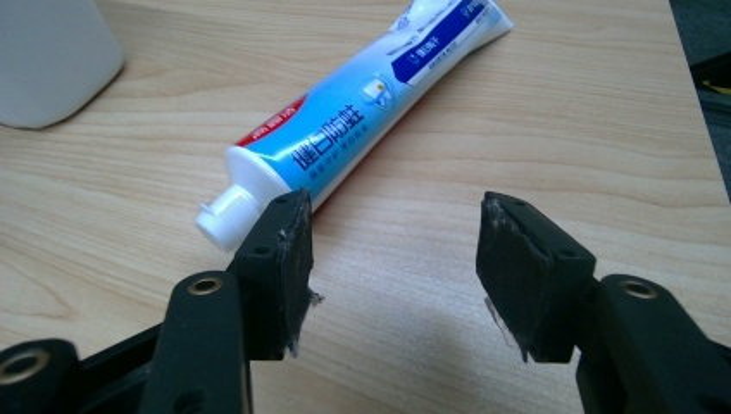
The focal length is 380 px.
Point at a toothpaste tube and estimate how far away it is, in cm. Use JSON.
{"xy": [300, 152], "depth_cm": 12.6}
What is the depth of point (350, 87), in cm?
14.2
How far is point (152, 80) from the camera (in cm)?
20.5
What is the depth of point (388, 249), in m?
0.143
